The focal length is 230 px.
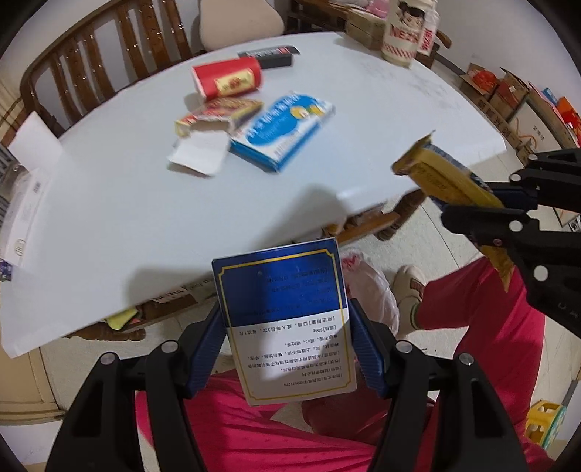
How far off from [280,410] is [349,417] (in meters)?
0.315

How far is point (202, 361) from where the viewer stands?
74 millimetres

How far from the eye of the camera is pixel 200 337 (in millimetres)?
81

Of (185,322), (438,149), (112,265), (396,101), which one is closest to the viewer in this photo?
(438,149)

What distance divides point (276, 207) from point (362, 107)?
19.3cm

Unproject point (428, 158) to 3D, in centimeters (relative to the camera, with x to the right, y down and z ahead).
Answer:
(7.2, -4.1, 9.7)

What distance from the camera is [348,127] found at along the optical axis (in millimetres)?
242

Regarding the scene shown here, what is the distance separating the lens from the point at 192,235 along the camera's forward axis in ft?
0.627

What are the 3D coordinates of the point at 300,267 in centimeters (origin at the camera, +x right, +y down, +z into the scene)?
(0.4, 1.4, 10.2)

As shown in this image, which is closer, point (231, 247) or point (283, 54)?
point (231, 247)

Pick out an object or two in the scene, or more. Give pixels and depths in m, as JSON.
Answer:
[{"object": "table", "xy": [140, 218], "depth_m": 0.198}, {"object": "white bag", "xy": [374, 292], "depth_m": 0.487}]

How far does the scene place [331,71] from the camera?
30.1 cm

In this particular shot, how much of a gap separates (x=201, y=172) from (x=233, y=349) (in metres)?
0.170

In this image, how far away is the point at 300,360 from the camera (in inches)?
3.91

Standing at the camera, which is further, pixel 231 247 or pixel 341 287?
pixel 231 247

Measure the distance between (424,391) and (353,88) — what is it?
0.359m

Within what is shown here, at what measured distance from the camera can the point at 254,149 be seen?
20.2 centimetres

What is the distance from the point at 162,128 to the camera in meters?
0.252
